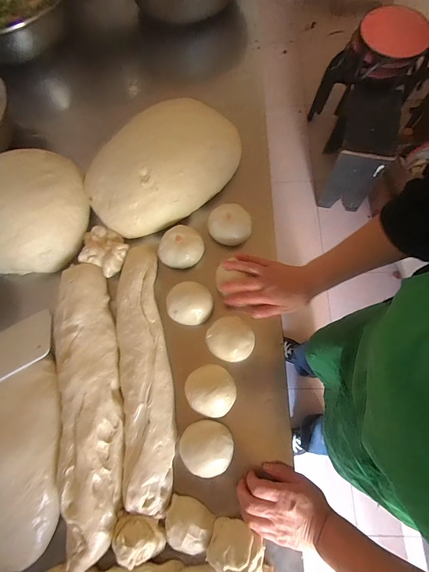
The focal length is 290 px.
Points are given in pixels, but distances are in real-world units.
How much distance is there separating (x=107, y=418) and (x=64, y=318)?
0.18 meters

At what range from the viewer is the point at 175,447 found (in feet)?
1.54

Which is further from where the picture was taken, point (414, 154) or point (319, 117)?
point (319, 117)

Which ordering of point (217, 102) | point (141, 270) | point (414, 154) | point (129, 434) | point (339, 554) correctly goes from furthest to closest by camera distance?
point (414, 154) → point (217, 102) → point (141, 270) → point (129, 434) → point (339, 554)

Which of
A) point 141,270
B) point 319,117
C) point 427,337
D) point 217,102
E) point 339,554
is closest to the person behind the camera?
point 427,337

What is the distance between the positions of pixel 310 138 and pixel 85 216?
54.56 inches

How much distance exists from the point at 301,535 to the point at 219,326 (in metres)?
0.31

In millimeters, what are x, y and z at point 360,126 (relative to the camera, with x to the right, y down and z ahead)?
(696, -758, 1399)

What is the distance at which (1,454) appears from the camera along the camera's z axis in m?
0.41

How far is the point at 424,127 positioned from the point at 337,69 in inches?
18.55

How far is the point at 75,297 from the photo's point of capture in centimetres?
50.8

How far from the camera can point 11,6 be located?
2.448 feet

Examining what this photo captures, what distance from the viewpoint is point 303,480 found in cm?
43.7

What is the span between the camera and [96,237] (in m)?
0.57

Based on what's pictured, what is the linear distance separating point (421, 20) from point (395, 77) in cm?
23.3

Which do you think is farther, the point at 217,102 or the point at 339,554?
the point at 217,102

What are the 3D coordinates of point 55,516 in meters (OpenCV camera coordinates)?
(-0.232, 0.336, 0.429)

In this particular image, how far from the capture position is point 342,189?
4.344 feet

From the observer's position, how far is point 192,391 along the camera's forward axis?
1.507 ft

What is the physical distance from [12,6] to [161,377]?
99.7 cm

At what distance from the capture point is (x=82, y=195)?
583 mm

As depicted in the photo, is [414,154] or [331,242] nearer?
[414,154]

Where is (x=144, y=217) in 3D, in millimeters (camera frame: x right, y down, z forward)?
(-131, -127, 546)
